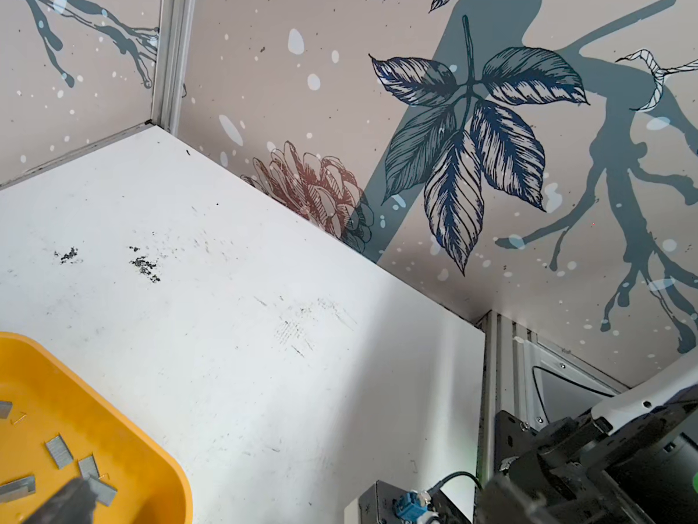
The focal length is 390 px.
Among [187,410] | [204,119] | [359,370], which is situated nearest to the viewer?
[187,410]

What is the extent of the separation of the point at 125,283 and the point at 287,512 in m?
0.311

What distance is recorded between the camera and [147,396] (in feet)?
1.248

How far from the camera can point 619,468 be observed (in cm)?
27.8

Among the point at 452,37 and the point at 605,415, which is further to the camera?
the point at 452,37

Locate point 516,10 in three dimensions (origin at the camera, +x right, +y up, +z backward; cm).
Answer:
(19.8, 28.7, -52.6)

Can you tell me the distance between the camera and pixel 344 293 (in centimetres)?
62.7

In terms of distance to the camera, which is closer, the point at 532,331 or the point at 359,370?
the point at 359,370

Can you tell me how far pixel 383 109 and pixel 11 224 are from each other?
542 mm

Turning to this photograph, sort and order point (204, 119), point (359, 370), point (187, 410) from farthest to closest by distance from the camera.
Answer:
1. point (204, 119)
2. point (359, 370)
3. point (187, 410)

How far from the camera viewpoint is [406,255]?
2.501 ft

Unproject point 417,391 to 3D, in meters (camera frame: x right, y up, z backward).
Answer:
(0.087, -0.166, -0.557)

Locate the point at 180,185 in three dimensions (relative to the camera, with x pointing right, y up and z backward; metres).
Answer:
(-0.287, 0.122, -0.628)

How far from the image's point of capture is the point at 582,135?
0.583 metres

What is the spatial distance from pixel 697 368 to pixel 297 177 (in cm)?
58.0

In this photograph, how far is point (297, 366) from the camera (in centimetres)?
49.3

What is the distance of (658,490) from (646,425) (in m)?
0.039

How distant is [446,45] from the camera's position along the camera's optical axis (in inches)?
22.20

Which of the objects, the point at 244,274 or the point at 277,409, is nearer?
the point at 277,409

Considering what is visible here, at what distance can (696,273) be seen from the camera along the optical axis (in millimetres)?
643

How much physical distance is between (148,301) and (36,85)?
330 mm

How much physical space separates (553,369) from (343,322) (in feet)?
1.270

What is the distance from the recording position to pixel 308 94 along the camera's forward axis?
0.654 metres
